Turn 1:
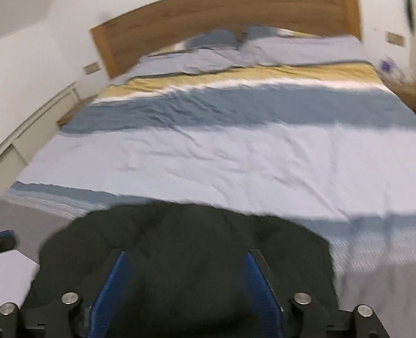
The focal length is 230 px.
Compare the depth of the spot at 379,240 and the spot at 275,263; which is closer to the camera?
spot at 275,263
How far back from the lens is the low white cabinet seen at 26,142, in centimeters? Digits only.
134.2
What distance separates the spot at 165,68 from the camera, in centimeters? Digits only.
120.6
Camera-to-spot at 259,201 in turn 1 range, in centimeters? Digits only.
44.9
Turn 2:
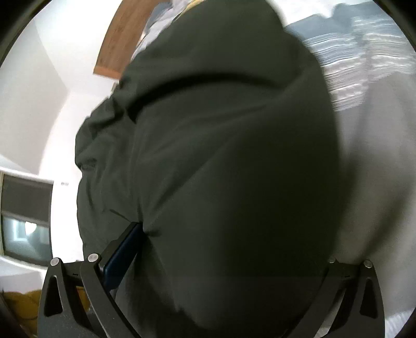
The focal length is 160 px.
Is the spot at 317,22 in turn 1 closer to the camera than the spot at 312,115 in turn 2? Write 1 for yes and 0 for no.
0
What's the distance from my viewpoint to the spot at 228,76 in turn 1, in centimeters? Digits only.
101.7
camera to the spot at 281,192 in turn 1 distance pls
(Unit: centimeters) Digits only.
45.2
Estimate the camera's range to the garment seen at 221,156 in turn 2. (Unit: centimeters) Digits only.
7.4
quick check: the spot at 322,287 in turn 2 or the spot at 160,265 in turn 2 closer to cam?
spot at 322,287 in turn 2
